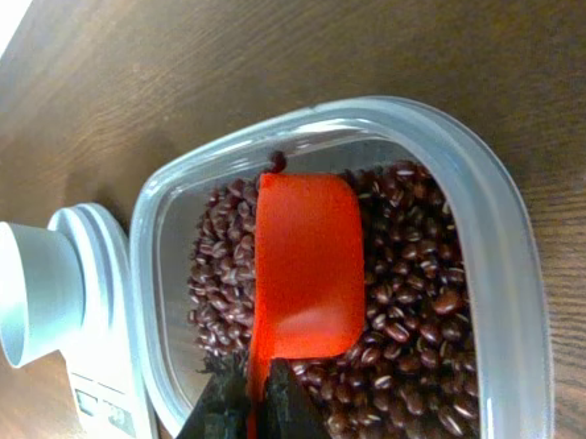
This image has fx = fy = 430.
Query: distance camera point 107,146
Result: Roughly 0.387 meters.
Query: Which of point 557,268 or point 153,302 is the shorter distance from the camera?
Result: Point 557,268.
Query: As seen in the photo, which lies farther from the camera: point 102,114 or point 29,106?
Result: Point 29,106.
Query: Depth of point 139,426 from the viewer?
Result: Roughly 0.325 meters.
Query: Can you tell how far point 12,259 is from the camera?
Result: Roughly 0.371 meters.
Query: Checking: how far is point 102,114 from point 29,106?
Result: Roughly 0.261 meters.
